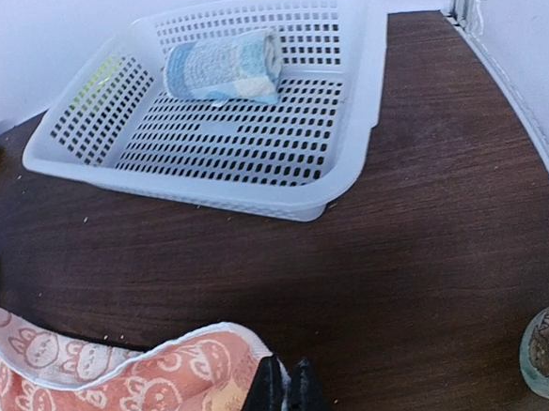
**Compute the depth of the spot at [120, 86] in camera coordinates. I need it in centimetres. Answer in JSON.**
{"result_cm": 37}

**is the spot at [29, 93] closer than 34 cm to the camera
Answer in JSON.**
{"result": false}

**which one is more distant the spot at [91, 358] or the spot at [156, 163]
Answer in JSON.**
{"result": "spot at [156, 163]"}

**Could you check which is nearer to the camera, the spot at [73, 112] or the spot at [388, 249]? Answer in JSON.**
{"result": "spot at [388, 249]"}

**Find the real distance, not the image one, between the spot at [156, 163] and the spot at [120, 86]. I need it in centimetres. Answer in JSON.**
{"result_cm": 13}

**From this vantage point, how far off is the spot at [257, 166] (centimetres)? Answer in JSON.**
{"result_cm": 31}

